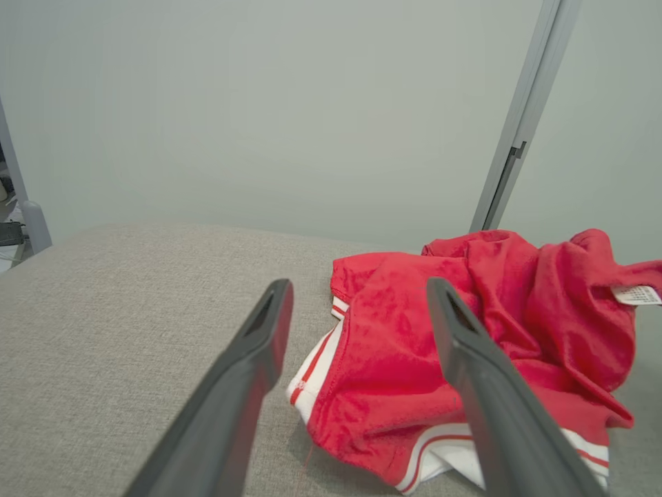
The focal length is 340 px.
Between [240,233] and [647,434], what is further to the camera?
[240,233]

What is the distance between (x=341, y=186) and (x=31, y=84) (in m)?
0.578

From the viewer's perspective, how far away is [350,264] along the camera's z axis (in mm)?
326

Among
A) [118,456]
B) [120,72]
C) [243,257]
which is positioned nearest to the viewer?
[118,456]

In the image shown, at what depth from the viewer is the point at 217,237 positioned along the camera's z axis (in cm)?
43.1

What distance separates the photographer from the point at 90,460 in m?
0.188

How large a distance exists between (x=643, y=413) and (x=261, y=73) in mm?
670

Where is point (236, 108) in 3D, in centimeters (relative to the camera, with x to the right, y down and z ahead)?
(-16.9, -25.3, 62.8)

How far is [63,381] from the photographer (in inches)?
9.02

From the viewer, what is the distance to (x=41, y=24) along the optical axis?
573 mm

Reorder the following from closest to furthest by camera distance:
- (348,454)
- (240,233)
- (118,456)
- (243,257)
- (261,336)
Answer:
(261,336), (348,454), (118,456), (243,257), (240,233)

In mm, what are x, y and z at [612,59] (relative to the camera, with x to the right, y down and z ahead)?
(517, -349, 553)

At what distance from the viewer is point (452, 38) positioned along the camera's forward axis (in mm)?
557

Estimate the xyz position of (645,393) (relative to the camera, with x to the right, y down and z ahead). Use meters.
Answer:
(0.253, 0.118, 0.244)

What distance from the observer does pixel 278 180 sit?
689 mm

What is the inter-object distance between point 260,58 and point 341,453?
2.007 ft

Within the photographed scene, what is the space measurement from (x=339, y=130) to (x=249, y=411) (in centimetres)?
62.1

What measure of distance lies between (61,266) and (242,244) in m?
0.173

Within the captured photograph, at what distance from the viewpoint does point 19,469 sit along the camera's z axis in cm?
18.0

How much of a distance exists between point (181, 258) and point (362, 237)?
16.85 inches

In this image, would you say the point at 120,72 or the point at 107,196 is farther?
the point at 107,196

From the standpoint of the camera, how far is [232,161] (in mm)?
674
